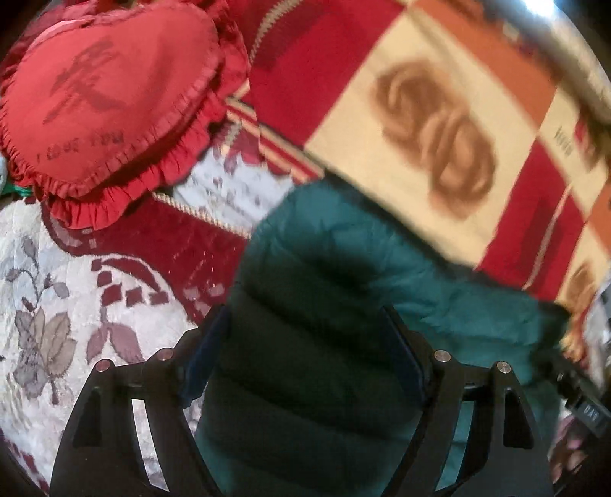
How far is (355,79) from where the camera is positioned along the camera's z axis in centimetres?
21.9

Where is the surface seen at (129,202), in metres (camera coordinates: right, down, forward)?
(-0.219, -0.061, 0.234)

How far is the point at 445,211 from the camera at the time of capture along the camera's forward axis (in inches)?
9.84

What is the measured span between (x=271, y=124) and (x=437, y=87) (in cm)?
21.5

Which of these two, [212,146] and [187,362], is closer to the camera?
[187,362]

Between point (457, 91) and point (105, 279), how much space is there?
0.486m

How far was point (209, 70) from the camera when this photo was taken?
0.713 feet

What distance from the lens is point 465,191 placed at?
24.1 centimetres

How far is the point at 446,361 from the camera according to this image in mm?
66

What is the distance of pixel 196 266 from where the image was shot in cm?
24.7

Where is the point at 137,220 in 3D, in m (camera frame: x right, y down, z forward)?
(-0.214, -0.040, 0.249)

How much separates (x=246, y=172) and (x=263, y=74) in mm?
125

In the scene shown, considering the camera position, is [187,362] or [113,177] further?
[113,177]

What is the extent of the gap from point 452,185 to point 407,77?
14.7 centimetres

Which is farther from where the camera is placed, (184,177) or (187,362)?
(184,177)

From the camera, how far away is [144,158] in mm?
226

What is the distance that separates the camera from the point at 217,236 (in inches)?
10.89

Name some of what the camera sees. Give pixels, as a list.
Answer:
- heart cushion (103, 96)
